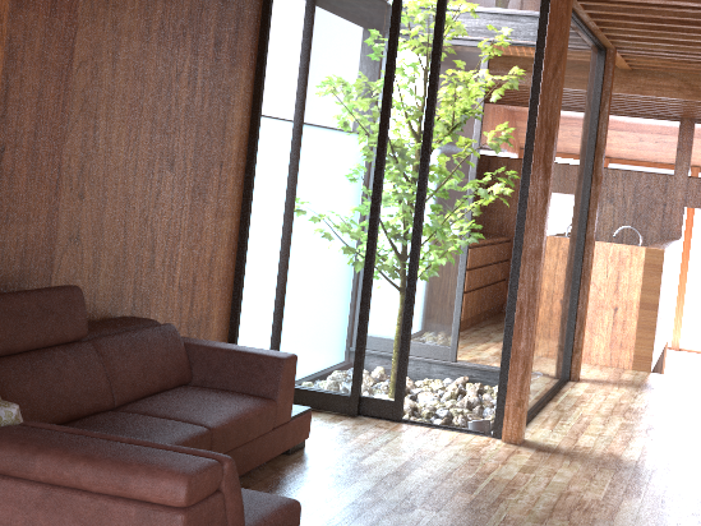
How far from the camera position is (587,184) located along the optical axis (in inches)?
298

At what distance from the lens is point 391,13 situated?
19.2 ft

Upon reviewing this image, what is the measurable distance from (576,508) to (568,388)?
276 centimetres

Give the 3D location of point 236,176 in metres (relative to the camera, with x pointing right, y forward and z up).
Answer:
(-0.60, 6.09, 0.46)

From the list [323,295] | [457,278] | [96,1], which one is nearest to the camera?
[96,1]

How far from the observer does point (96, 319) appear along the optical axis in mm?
4990

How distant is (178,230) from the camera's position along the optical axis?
5563mm

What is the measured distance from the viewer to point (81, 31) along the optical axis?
458 cm

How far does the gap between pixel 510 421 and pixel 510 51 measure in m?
3.82

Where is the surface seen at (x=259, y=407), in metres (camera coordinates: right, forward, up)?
(-0.36, 4.75, -0.59)

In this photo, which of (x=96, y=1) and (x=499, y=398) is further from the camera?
(x=499, y=398)

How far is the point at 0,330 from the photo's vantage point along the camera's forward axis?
3976mm

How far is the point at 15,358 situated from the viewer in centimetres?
403

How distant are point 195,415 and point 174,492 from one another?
1.68 metres

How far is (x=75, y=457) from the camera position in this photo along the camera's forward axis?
9.42 ft

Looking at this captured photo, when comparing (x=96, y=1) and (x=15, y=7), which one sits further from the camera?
(x=96, y=1)

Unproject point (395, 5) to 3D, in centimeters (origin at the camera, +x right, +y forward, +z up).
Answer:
(23, 585, 134)

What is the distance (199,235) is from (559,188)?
209 centimetres

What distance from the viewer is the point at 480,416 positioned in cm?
682

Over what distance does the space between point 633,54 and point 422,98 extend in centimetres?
246

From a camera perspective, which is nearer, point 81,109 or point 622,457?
point 81,109

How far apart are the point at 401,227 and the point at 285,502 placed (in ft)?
8.86

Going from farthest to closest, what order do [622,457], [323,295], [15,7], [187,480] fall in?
1. [323,295]
2. [622,457]
3. [15,7]
4. [187,480]
